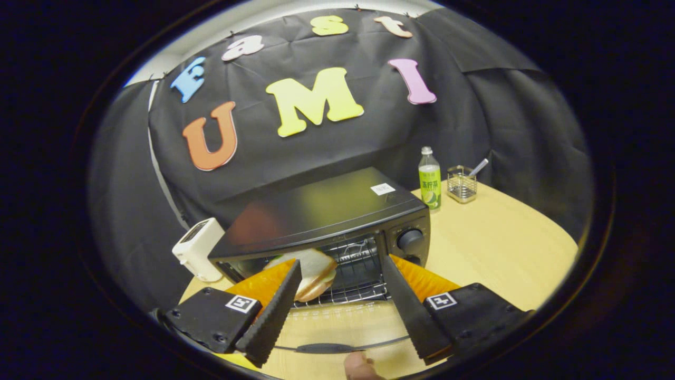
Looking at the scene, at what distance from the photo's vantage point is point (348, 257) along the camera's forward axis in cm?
32.1

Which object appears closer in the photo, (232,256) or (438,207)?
(232,256)

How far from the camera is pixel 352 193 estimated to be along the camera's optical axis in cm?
26.5

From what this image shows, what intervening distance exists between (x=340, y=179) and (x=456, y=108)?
30.68 inches

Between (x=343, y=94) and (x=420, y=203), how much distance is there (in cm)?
60.6

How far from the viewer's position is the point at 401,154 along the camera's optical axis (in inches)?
25.51

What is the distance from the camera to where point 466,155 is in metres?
0.68

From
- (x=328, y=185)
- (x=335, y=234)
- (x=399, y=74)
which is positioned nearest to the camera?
(x=335, y=234)

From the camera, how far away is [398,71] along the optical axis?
532 millimetres

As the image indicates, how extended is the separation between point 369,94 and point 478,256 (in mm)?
710

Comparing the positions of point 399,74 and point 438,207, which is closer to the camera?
point 438,207

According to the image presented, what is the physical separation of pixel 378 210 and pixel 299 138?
51.2 centimetres

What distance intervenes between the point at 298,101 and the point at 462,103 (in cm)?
82.7

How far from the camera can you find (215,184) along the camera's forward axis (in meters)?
0.57

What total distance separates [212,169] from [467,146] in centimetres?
121.4

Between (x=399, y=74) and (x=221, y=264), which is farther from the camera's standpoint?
(x=399, y=74)

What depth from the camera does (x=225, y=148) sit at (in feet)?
1.79

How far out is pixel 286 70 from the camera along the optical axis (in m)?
0.51

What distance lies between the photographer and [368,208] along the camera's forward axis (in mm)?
206

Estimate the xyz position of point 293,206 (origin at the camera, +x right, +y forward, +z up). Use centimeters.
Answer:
(-8.2, 27.8, -2.7)

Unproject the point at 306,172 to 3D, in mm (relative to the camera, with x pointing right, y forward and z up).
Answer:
(-132, 619, 84)

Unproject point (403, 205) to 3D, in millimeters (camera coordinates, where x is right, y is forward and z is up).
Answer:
(71, 188, -17)

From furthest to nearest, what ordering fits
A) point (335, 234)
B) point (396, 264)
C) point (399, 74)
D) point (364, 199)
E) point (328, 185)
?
point (399, 74) > point (328, 185) > point (364, 199) > point (335, 234) > point (396, 264)
